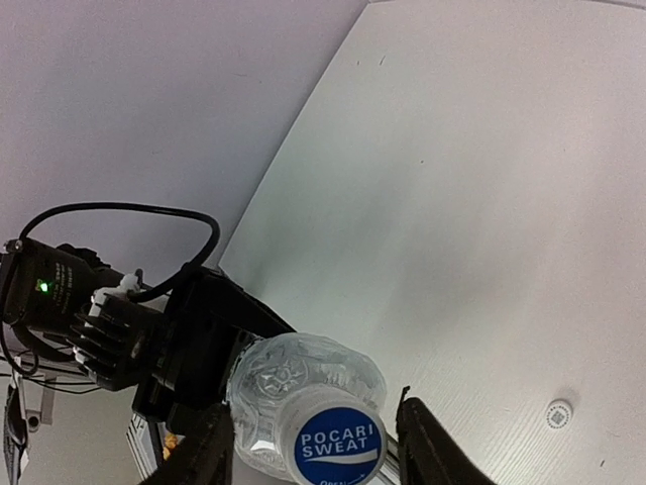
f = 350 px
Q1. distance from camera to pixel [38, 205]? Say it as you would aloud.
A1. forty-seven centimetres

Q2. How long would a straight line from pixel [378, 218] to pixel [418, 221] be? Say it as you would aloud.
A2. seven centimetres

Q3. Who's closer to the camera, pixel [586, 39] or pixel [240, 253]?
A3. pixel [586, 39]

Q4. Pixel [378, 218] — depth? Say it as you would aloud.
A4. forty-nine centimetres

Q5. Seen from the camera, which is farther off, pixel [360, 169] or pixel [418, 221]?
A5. pixel [360, 169]

